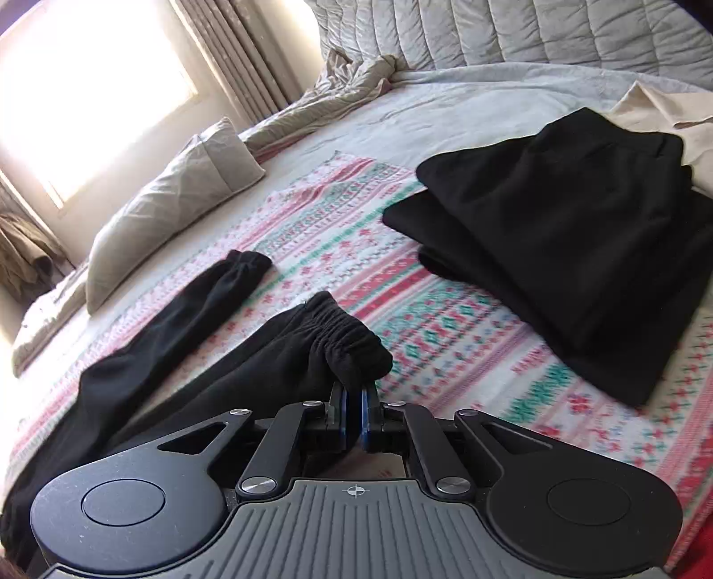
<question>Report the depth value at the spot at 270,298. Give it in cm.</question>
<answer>about 38.4cm</answer>
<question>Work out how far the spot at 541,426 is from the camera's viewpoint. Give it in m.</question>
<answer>about 0.169m</answer>
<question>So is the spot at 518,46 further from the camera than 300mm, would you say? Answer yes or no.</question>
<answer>yes</answer>
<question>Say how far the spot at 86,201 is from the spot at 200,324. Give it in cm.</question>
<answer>about 227.6cm</answer>
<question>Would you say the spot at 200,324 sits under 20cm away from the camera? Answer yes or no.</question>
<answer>no</answer>
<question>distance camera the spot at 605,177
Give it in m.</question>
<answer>about 0.226m</answer>
